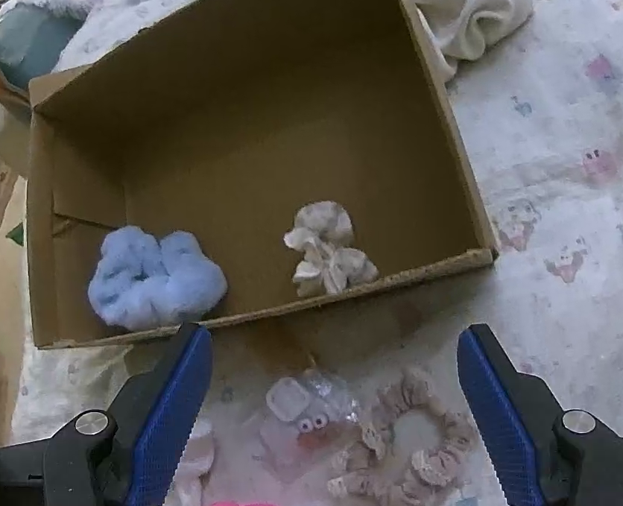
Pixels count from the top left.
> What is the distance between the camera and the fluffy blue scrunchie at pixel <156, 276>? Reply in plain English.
The camera is 28.9 centimeters from the fluffy blue scrunchie at pixel <156, 276>.
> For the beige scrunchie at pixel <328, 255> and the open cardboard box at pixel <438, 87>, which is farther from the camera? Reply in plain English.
The beige scrunchie sits farther back.
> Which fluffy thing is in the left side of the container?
A light blue scrunchie
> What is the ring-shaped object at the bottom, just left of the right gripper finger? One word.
Scrunchie
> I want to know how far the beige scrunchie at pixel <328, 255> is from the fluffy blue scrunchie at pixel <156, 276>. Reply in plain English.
Best guess: 11.4 centimeters.
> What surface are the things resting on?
A pale patterned cloth
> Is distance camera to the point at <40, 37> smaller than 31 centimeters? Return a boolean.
False
